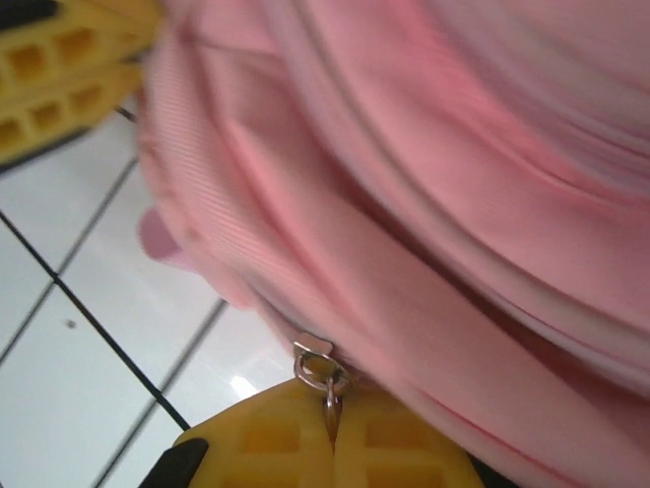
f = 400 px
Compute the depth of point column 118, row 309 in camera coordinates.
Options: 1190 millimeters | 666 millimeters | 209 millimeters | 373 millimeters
209 millimeters
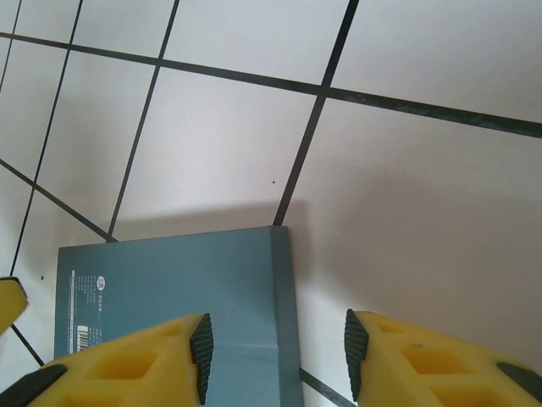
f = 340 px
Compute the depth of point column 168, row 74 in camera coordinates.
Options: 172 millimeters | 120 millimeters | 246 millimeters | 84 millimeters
172 millimeters
